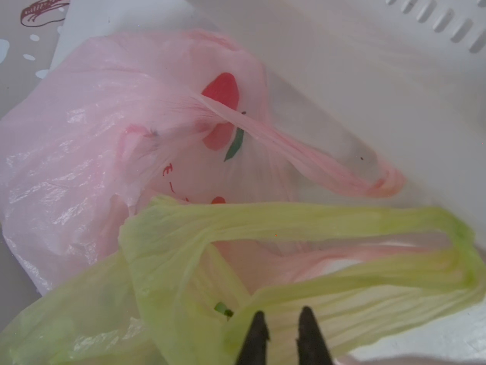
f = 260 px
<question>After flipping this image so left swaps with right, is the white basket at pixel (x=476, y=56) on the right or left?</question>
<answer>left</answer>
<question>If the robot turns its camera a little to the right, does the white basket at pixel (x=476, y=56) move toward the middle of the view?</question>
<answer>yes</answer>
